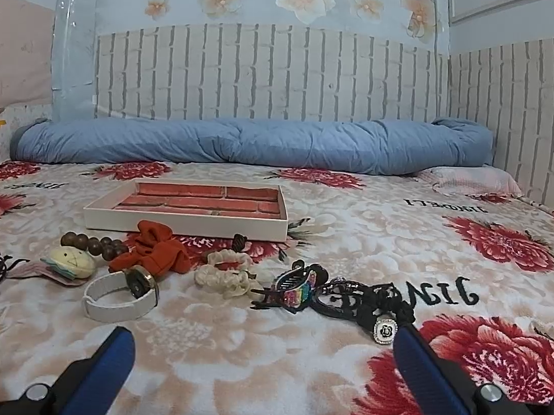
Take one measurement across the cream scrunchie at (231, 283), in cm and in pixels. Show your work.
True size ≈ 7.0 cm
Edges: (195, 281), (253, 267)
Size in the image = sqrt((253 - 195)^2 + (281 - 267)^2) = 60 px
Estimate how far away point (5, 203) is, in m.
0.543
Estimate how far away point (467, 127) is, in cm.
99.7
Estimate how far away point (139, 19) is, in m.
1.186
